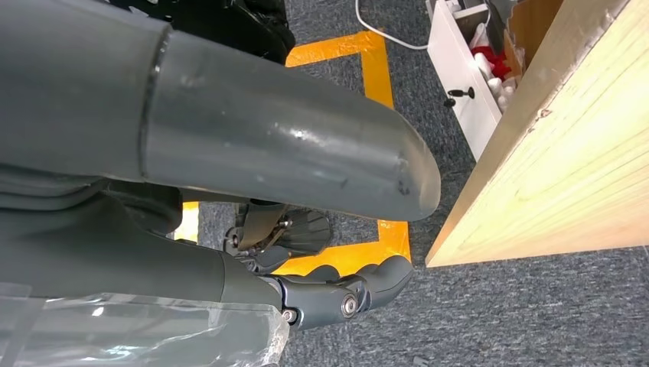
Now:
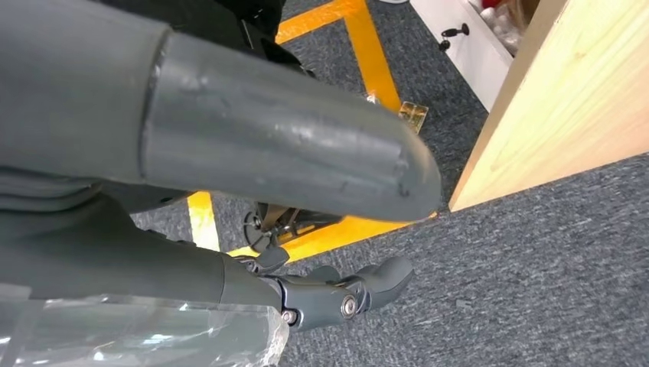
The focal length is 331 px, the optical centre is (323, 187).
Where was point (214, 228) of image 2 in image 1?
[196, 235]
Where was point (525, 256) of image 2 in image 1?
[490, 327]
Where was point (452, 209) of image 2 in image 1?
[428, 264]
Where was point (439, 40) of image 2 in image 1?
[447, 96]
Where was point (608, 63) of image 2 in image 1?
[557, 203]
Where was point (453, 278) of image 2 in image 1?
[415, 334]
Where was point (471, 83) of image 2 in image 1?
[470, 143]
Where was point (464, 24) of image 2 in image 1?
[470, 88]
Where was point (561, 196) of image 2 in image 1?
[537, 273]
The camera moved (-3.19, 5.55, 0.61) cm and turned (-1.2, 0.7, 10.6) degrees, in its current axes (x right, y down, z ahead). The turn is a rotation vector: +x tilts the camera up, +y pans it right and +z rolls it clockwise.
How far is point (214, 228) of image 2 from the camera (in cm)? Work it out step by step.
In image 1: (196, 235)
Lens distortion: small
With the camera's turn undone = (196, 235) rotated by (1.2, -0.7, -10.6) degrees = (202, 251)
Disparity in y = 251 - 228 = 23 px
Pixels from centre = 251 - 187 = 64 px
Depth = (focal length * move down - pixels from centre * move ahead) / disparity = (331 * 5.55 - 64 * 0.61) / 23 = (1837.05 - 39.04) / 23 = 1798.01 / 23 = 78.2 cm
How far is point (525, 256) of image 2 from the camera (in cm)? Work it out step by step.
In image 1: (490, 327)
Lens distortion: small
With the camera's turn undone = (490, 327) rotated by (1.2, -0.7, -10.6) degrees = (506, 286)
Disparity in y = 286 - 256 = 30 px
Pixels from centre = 286 - 187 = 99 px
Depth = (focal length * move down - pixels from centre * move ahead) / disparity = (331 * 5.55 - 99 * 0.61) / 30 = (1837.05 - 60.39) / 30 = 1776.66 / 30 = 59.2 cm
